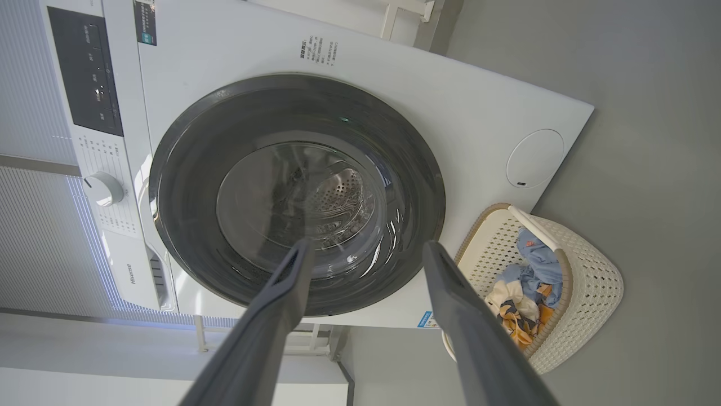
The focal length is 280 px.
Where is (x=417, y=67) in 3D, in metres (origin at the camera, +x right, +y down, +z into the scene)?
(0.078, -0.179, 0.376)

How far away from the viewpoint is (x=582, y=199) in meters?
0.462

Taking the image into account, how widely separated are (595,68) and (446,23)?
677mm

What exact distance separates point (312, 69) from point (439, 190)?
0.818ft

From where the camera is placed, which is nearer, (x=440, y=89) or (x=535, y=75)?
(x=440, y=89)

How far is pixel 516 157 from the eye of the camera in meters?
0.467

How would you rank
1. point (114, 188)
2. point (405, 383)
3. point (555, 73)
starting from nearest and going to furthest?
point (114, 188), point (555, 73), point (405, 383)

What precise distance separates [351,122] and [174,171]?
0.856ft

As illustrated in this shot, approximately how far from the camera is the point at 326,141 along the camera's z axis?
39.6 centimetres

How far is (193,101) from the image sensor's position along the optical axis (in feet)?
1.191

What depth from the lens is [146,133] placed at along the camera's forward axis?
37.9 cm

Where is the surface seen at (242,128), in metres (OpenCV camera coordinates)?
(-0.154, -0.095, 0.371)

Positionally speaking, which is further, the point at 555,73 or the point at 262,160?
the point at 555,73

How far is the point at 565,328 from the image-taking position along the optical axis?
0.358m

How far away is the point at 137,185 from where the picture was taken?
0.424m

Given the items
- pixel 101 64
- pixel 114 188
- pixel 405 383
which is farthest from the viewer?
pixel 405 383

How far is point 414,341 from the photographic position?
91.1 centimetres

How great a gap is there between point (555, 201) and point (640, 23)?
0.305 meters

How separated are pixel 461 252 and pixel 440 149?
228 millimetres

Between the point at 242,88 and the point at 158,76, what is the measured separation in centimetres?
11.6

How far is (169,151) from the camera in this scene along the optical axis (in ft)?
1.229

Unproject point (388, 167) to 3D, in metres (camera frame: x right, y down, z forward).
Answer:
(0.043, -0.048, 0.416)

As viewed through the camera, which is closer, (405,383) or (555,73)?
(555,73)
